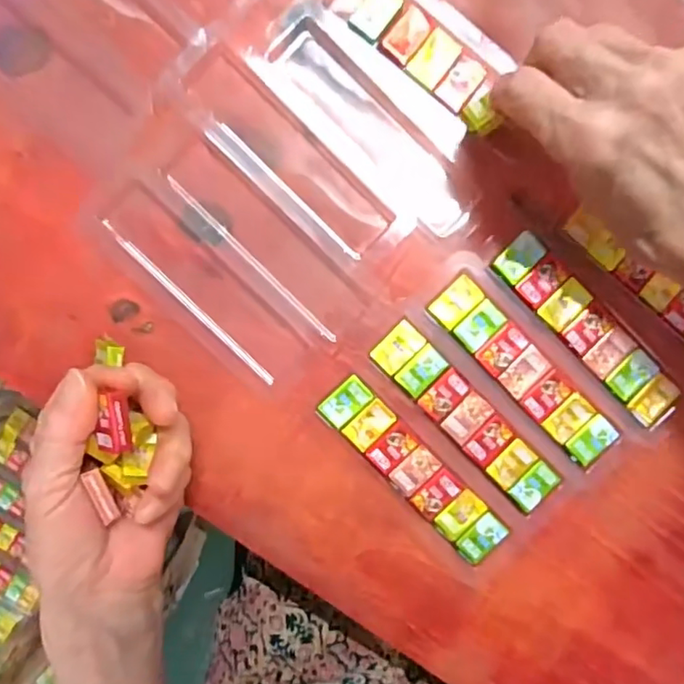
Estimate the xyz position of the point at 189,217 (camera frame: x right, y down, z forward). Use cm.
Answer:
(-7.7, -6.2, 30.2)

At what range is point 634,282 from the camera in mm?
300

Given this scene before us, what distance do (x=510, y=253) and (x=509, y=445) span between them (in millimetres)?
99

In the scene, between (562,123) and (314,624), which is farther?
(314,624)

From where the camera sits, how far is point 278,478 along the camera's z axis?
0.994 feet

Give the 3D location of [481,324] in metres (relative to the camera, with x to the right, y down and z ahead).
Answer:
(0.072, -0.008, 0.299)

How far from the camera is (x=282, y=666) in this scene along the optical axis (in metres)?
0.410

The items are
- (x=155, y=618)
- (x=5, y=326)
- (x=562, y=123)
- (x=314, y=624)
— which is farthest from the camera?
(x=314, y=624)

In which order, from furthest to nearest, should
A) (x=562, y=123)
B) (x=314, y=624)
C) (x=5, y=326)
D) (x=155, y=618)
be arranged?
(x=314, y=624)
(x=5, y=326)
(x=155, y=618)
(x=562, y=123)

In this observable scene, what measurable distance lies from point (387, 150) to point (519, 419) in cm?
15.2

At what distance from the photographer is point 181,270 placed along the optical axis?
30.1 cm

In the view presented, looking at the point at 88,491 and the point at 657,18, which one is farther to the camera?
the point at 657,18

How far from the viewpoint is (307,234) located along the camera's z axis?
0.303 meters

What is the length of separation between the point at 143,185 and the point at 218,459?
0.478 ft

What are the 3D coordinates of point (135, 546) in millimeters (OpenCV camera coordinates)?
(-94, 94, 254)

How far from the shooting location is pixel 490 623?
0.302 meters

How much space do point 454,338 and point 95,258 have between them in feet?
0.622

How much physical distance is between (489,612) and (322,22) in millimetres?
315

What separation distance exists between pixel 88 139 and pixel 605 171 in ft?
0.799

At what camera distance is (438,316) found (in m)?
0.298

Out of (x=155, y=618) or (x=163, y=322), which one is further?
(x=163, y=322)

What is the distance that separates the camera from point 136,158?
302 mm

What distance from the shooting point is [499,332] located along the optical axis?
0.298 m
